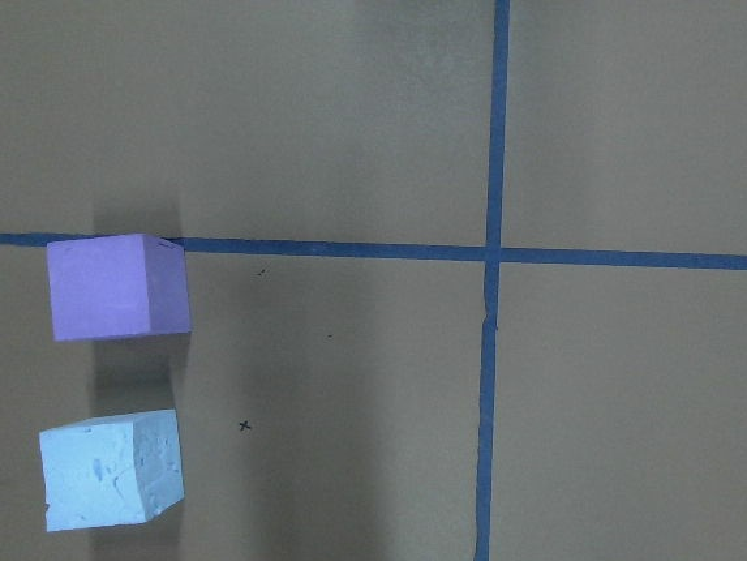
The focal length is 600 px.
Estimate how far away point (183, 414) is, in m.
0.414
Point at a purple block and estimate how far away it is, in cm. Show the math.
Pixel: (117, 286)
Opposite edges: (114, 237), (123, 337)
Size in pixels = √((123 − 114)² + (337 − 237)²) = 100 px
Real size ≈ 6.0 cm
Depth = focal length × real size / size in pixels = 600 × 6.0 / 100 = 36.0 cm
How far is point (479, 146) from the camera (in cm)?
41.3
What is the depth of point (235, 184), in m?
0.417
